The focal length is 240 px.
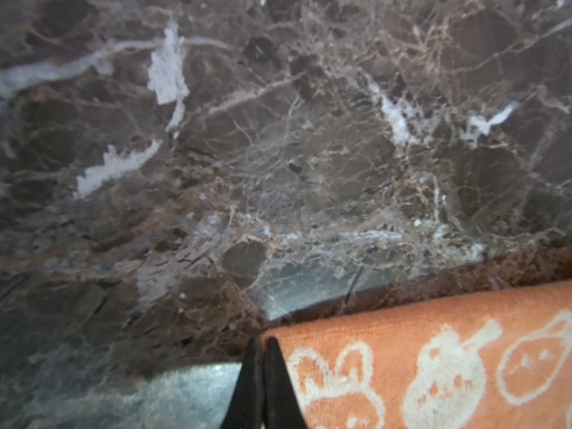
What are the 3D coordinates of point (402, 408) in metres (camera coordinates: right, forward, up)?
(0.055, 0.122, -0.087)

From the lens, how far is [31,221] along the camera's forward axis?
0.065m

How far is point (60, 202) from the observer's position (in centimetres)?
6.7

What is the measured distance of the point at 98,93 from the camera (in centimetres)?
6.6

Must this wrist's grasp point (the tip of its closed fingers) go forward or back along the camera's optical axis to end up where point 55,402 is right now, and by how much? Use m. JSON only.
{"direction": "back", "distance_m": 0.018}

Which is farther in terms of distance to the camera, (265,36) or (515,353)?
(515,353)

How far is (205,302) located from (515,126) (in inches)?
6.07

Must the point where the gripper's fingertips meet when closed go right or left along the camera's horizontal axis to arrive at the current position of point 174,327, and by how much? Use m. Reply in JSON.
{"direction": "left", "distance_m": 0.030}

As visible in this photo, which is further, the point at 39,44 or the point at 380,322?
the point at 380,322

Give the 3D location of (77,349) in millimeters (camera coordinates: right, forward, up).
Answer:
(-72, 75, -43)

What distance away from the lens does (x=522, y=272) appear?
0.463ft

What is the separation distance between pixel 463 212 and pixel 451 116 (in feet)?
0.136

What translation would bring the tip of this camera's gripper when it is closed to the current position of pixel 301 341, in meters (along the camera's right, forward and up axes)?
(0.017, 0.006, 0.003)

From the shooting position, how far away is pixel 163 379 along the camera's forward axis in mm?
87

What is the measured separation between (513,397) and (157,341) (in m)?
0.189

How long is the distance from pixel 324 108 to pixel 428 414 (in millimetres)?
147

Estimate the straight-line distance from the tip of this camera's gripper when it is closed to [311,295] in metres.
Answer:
0.030

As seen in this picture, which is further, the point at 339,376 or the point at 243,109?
the point at 339,376

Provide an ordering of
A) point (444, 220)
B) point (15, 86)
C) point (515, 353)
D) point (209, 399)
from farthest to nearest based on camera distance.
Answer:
point (515, 353), point (444, 220), point (209, 399), point (15, 86)

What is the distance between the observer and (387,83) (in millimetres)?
97

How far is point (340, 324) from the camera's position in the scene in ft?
0.345

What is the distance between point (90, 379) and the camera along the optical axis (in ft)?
0.256

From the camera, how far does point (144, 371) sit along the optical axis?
3.30 inches

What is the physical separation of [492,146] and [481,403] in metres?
0.124

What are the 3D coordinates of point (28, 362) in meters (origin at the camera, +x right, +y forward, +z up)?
(-0.085, 0.071, -0.046)

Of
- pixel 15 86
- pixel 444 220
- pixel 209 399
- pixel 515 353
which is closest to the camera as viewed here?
pixel 15 86

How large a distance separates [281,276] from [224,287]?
0.074 feet
